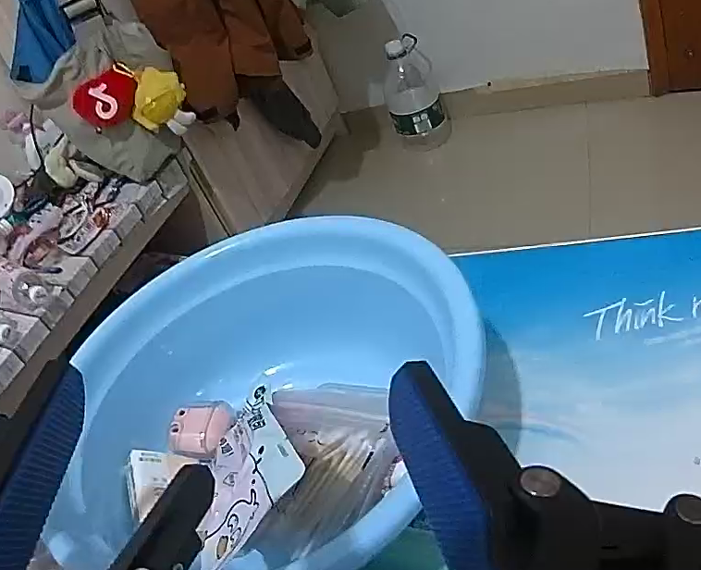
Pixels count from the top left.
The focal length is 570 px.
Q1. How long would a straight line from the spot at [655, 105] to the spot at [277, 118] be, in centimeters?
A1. Approximately 107.9 centimeters.

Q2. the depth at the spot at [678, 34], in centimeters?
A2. Its depth is about 126.3 centimeters.

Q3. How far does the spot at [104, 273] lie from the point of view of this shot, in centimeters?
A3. That's 96.7 centimeters.

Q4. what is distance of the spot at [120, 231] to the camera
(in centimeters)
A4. 100.1 centimeters or so.

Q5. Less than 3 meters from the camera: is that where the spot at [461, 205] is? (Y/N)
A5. Y

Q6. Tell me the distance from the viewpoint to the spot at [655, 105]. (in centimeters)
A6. It's about 139.5 centimeters away.

